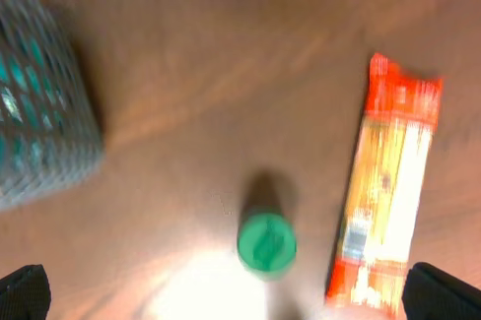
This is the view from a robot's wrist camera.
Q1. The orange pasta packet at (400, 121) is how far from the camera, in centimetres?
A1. It's 38.6 centimetres away.

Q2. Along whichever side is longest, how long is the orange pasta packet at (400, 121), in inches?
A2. Probably 11.5 inches.

